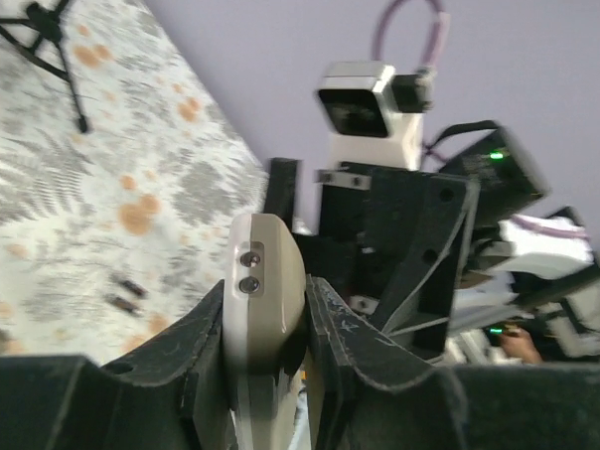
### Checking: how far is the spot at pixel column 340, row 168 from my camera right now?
27.8 centimeters

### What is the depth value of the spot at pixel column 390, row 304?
20.8 centimeters

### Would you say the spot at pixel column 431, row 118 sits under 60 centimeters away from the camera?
No

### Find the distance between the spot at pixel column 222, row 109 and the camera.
86.6 centimeters

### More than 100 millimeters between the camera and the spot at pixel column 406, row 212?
Yes

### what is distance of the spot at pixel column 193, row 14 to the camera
81.0 centimeters

